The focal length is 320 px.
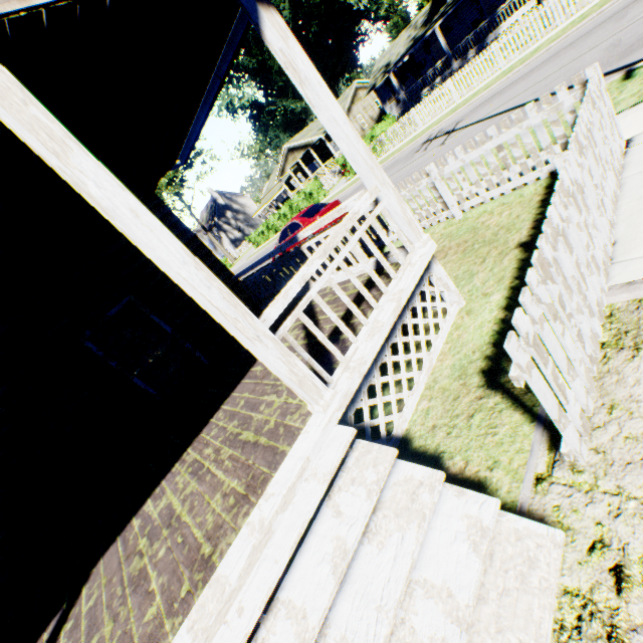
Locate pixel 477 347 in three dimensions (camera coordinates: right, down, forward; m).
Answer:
(1.84, 0.30, 3.79)

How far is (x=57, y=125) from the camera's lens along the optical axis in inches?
80.5

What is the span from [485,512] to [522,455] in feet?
2.45

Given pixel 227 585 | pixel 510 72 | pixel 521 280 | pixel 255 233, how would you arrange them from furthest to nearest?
pixel 255 233 > pixel 510 72 > pixel 521 280 > pixel 227 585

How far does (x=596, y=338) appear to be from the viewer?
2809mm

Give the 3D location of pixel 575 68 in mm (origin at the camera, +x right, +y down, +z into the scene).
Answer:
(6978, -6951, 8844)

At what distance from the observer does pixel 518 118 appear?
4996 mm

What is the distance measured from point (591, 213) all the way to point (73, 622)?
6.70m

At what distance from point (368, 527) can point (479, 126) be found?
1323 cm

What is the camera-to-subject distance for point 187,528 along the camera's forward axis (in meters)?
3.20

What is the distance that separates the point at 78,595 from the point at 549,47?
2039 cm

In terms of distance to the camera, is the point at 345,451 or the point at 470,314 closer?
the point at 345,451

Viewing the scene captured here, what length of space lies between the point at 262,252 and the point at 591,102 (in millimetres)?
30147

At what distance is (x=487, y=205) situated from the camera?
20.2 feet

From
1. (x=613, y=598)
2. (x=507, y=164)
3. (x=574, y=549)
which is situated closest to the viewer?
(x=613, y=598)

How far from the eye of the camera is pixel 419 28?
105 ft

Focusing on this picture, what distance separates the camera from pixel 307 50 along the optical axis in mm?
62344

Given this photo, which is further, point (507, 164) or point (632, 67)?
point (632, 67)

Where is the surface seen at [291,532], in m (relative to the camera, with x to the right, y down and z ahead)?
(-0.21, 1.51, 2.29)

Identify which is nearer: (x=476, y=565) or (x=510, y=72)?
(x=476, y=565)

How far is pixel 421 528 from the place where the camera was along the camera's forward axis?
2.12 metres

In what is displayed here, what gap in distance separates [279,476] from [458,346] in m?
2.64

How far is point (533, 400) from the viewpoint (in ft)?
9.44
